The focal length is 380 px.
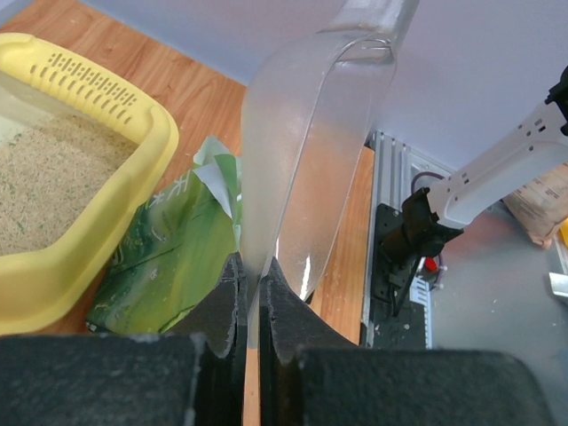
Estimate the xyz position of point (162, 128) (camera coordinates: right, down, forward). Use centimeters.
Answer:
(-15.9, -11.1, 49.2)

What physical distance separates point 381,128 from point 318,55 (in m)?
0.802

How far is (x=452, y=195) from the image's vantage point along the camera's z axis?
552 mm

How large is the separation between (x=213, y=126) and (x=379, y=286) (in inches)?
15.66

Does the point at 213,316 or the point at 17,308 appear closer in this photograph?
the point at 213,316

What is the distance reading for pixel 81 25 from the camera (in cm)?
67.1

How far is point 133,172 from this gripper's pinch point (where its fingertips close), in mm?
309

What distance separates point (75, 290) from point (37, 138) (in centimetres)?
27.2

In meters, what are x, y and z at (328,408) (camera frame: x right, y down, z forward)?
(0.004, 0.016, 0.031)

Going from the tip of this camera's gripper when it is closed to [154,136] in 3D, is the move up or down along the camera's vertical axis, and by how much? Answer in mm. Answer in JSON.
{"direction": "up", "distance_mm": 116}

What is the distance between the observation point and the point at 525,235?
0.919 metres

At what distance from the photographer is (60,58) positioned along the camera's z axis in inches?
19.11

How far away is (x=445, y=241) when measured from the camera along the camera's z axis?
0.589m

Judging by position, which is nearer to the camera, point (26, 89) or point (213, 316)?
point (213, 316)

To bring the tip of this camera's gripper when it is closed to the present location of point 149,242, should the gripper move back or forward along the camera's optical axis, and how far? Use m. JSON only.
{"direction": "forward", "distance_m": 0.207}

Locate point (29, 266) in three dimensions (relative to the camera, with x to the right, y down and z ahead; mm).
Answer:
(-206, 44, 294)

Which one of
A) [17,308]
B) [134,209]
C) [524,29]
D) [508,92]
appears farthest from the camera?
[508,92]

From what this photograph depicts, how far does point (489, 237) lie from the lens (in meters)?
0.854

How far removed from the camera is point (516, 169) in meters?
0.479

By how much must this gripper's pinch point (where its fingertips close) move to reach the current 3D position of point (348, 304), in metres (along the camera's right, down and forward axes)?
(0.111, 0.125, 0.460)

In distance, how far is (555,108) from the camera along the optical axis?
0.445m

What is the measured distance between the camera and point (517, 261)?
33.62 inches

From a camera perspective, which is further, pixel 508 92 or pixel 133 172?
pixel 508 92

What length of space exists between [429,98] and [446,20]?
0.158 m

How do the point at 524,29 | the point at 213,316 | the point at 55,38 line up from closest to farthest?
the point at 213,316
the point at 55,38
the point at 524,29

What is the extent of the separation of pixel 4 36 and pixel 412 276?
688 millimetres

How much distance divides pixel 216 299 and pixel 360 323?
54.3 centimetres
